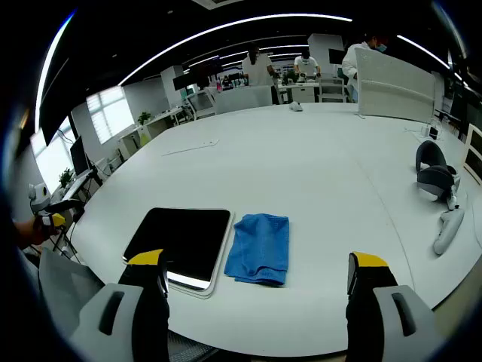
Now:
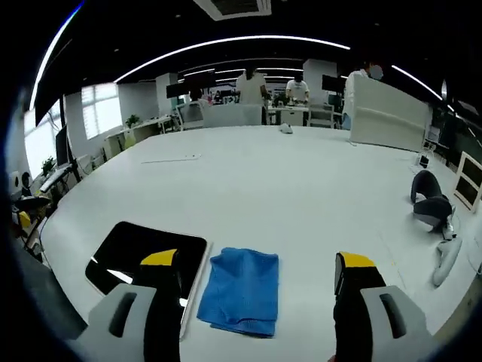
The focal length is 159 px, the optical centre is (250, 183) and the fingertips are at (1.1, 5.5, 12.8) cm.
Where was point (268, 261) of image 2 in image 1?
[280, 223]
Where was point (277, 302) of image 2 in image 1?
[288, 256]
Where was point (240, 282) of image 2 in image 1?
[258, 241]
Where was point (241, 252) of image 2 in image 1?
[258, 216]
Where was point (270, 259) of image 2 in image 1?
[282, 221]
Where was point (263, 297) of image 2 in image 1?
[276, 251]
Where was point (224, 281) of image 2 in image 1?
[245, 241]
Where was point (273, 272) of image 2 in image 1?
[284, 231]
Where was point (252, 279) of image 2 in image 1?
[267, 237]
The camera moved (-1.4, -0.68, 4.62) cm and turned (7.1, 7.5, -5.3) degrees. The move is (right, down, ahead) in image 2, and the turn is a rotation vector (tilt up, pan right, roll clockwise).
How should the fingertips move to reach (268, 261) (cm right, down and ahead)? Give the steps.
In image 1: (280, 223)
Lens distortion: too large to triangulate
Depth by eye ≈ 18.3 cm
Right of the camera ≈ 2.3 cm
Down from the camera ≈ 9.9 cm
From the fingertips = (right, down, depth) - fingertips = (2.3, 9.9, 18.3) - (1.1, 5.5, 12.8) = (1.2, 4.4, 5.5) cm
Between the fingers? no
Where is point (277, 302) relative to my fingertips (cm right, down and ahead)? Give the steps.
In image 1: (288, 256)
Lens distortion: too large to triangulate
Depth by eye ≈ 13.8 cm
Right of the camera ≈ 3.0 cm
Down from the camera ≈ 13.3 cm
From the fingertips = (right, down, depth) - fingertips = (3.0, 13.3, 13.8) - (1.1, 5.5, 12.8) = (1.9, 7.8, 1.0) cm
Between the fingers? no
